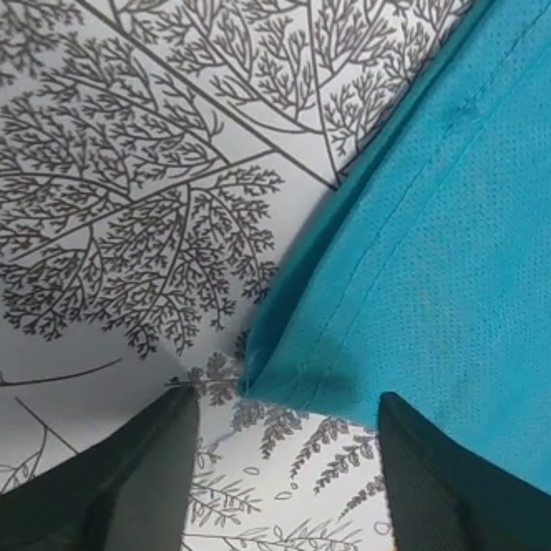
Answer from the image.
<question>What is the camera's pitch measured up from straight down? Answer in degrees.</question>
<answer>37</answer>
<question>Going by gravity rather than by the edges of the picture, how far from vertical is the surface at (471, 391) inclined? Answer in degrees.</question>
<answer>87</answer>
